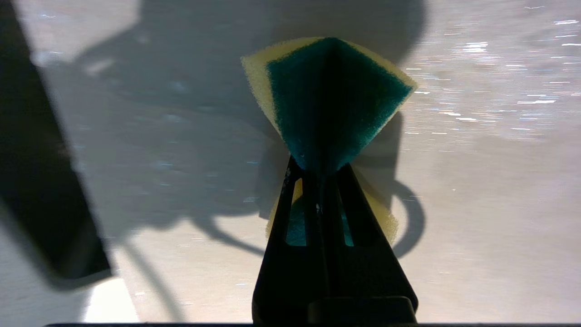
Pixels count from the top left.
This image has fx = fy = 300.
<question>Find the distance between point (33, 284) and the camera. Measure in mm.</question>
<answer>237 mm.</answer>
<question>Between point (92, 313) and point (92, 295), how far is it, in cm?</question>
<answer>2.1 cm.</answer>
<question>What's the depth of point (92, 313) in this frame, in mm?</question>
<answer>264 mm.</answer>
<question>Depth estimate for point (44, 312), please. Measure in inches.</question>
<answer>9.8 in.</answer>
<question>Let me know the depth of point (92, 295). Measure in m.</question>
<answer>0.258 m.</answer>
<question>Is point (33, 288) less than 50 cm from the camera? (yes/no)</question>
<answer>Yes.</answer>
